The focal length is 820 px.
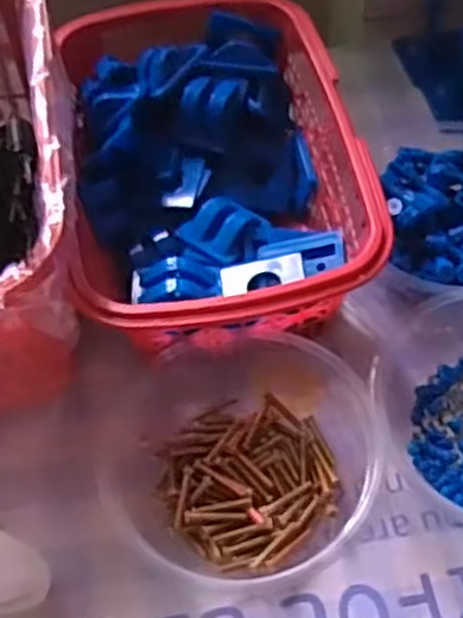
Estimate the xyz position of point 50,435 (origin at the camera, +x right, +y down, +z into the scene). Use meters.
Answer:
(-0.082, 0.057, 0.377)

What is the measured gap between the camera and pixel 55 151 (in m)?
0.348

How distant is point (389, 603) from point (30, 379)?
18.4 centimetres

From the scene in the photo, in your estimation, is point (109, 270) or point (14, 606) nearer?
point (14, 606)

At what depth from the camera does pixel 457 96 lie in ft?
1.621

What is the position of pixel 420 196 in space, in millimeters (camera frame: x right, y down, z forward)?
(98, -58, 418)

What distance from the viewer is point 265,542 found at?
0.348 meters

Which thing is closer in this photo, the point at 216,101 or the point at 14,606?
the point at 14,606

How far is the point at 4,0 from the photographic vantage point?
432mm

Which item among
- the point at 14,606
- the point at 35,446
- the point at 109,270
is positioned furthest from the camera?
the point at 109,270

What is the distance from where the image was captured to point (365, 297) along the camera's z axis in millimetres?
427

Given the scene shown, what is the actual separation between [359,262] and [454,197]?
0.107 metres

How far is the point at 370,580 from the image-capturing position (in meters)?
0.346

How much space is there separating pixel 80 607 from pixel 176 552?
0.048 meters

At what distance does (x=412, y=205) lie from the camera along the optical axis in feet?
1.353

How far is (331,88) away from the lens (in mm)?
415

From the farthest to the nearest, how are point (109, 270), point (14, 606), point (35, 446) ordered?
point (109, 270)
point (35, 446)
point (14, 606)

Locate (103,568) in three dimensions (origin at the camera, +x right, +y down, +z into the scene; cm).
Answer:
(-5.5, 11.2, 35.9)

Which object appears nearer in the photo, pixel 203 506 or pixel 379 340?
pixel 203 506

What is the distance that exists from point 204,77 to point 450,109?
15.7 centimetres

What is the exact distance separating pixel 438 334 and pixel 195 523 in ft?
0.513

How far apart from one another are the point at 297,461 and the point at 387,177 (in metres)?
0.160

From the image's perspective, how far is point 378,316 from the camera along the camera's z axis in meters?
0.420
